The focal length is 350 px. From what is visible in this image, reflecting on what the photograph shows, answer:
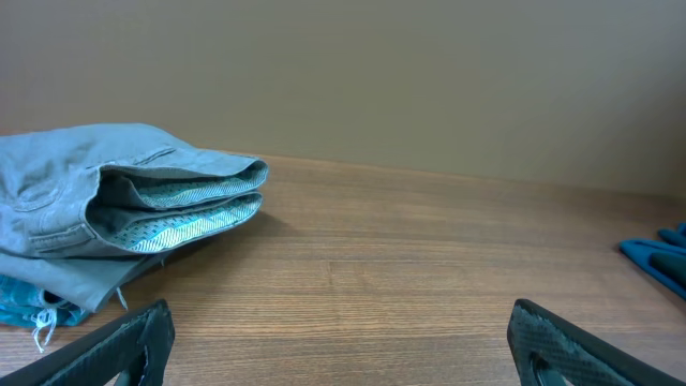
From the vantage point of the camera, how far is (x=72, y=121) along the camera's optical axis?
20.80 inches

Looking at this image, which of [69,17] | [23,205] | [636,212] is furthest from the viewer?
[636,212]

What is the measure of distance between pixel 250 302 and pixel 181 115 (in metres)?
0.366

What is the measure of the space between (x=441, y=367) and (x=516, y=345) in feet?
0.768

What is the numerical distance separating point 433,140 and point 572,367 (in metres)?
0.604

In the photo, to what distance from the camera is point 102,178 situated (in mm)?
251

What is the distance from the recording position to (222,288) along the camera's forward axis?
0.325 meters

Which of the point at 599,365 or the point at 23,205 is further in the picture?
the point at 23,205

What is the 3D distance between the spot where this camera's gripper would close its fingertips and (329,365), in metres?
0.210

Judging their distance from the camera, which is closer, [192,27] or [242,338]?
[242,338]

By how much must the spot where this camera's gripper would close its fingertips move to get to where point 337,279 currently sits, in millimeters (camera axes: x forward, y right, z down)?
(272, -6, 56)

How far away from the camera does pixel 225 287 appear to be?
327 mm

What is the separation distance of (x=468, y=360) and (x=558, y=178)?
59.0 centimetres

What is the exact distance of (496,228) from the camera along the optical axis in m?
0.529

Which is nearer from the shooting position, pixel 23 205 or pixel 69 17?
pixel 23 205

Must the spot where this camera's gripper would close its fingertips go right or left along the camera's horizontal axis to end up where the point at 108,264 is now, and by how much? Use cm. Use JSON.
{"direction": "left", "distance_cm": 16.7}

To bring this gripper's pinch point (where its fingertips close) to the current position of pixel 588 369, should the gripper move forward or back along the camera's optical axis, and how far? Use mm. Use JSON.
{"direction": "back", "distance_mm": 29}

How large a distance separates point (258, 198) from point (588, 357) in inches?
13.79

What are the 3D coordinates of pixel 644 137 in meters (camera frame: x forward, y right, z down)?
(0.724, 0.634, -0.119)

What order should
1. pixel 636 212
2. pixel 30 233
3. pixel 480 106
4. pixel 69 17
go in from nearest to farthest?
pixel 30 233 < pixel 69 17 < pixel 480 106 < pixel 636 212

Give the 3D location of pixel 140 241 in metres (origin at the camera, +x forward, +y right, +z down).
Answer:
(0.266, -0.156, 0.037)

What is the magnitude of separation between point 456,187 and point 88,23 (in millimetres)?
617

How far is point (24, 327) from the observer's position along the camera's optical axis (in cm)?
25.6

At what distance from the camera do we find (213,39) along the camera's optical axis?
19.70 inches

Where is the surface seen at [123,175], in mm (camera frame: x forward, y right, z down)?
(263, -167, -14)

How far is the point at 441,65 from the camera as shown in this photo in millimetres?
574

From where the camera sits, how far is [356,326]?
0.318 m
